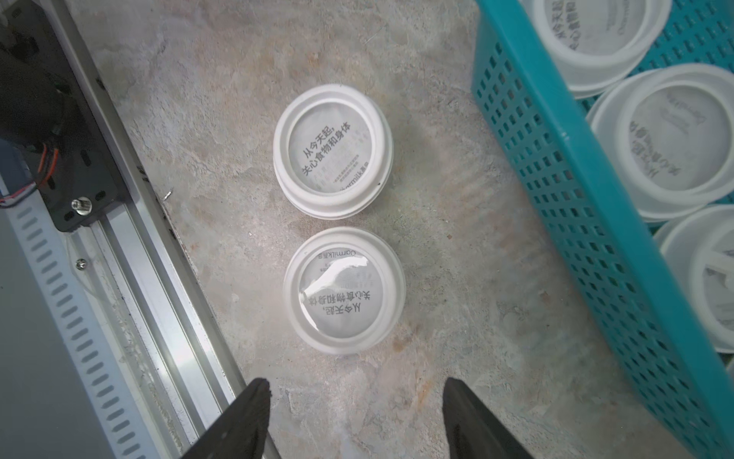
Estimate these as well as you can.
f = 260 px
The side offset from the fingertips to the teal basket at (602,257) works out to 138 mm right.
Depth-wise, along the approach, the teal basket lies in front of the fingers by 64 mm.
